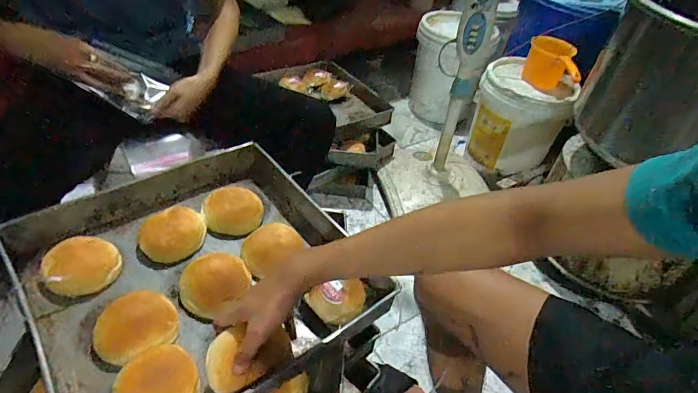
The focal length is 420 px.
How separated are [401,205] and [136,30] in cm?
91.4

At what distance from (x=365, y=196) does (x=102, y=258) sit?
965 mm

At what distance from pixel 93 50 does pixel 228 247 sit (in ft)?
1.455

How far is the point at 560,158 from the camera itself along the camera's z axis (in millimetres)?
1252

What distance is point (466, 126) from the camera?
1.750 metres

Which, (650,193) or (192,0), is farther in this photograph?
(192,0)

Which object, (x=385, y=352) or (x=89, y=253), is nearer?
(x=89, y=253)

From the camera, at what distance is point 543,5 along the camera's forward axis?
1.529 metres

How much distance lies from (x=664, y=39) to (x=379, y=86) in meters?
1.421

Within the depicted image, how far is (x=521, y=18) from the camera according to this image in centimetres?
155.3

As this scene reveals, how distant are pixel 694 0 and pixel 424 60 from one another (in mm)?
1161

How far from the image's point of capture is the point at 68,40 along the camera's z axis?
2.436 feet

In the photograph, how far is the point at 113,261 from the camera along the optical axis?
0.638 metres

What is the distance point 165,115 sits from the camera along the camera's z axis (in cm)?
83.8

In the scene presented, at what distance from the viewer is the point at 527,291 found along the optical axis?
0.576 meters

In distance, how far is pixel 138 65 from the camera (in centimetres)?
83.6

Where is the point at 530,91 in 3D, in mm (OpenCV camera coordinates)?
(616, -356, 1438)

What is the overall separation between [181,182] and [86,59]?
276mm

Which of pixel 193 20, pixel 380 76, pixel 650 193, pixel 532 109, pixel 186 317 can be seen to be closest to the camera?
pixel 650 193

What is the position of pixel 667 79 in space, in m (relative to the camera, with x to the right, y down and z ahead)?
(0.686, -0.253, 0.911)

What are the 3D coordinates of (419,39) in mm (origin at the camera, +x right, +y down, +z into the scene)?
(322, -714, 1928)

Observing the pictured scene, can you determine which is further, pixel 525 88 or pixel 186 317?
pixel 525 88

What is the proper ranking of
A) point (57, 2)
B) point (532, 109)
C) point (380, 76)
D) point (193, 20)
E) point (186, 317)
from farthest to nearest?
point (380, 76), point (532, 109), point (193, 20), point (57, 2), point (186, 317)
